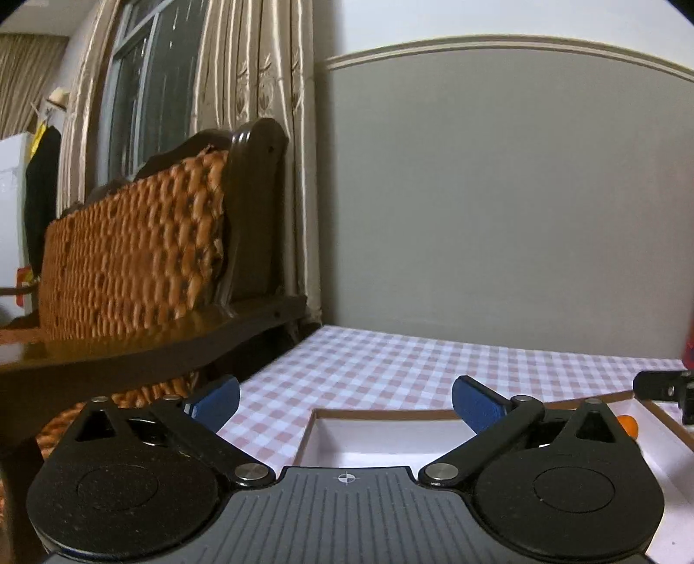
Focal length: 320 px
farther of the spot at pixel 389,199 and the spot at pixel 289,367: the spot at pixel 389,199
the spot at pixel 389,199 → the spot at pixel 125,112 length: 1718 mm
the spot at pixel 374,362 camera range: 451 mm
